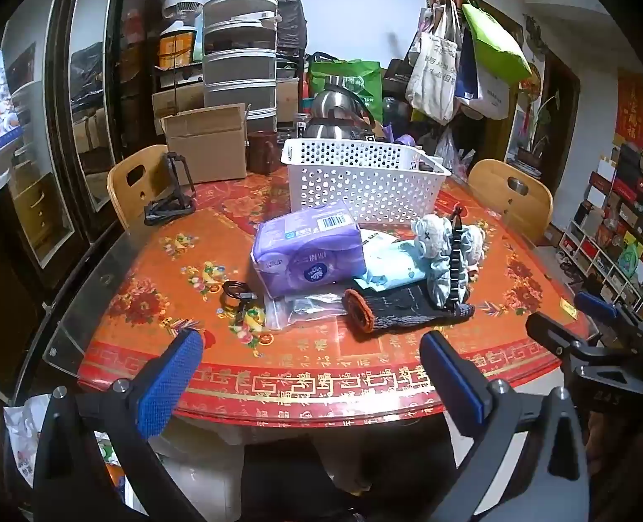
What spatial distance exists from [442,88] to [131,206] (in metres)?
1.185

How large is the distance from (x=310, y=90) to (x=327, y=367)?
135.9 centimetres

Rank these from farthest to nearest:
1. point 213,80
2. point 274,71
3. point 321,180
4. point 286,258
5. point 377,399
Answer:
point 274,71, point 213,80, point 321,180, point 286,258, point 377,399

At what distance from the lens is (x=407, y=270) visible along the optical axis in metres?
0.297

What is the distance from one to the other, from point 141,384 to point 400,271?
27.8cm

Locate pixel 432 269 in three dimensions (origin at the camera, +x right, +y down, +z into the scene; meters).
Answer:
(0.136, 0.011, 0.294)

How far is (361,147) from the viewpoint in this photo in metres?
0.553

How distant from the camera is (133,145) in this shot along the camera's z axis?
775 mm

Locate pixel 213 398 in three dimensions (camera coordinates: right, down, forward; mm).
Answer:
(-106, 138, 213)

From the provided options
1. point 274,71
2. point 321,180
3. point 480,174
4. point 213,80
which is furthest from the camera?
point 480,174

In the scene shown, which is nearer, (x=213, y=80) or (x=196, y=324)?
(x=196, y=324)

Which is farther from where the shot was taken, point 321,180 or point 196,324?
point 321,180

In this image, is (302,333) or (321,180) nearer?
(302,333)

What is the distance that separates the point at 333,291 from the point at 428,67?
1.051 metres

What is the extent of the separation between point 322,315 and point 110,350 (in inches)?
10.99

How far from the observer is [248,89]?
1.976 ft

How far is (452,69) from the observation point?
71.2cm

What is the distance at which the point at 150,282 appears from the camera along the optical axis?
32.6 cm

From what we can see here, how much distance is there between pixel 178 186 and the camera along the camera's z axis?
439 millimetres

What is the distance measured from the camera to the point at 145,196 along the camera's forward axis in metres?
0.619

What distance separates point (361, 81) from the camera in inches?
41.20

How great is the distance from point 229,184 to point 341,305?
47.3cm

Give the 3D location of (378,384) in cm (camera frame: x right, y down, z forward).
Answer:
(6.0, 12.9, 24.0)
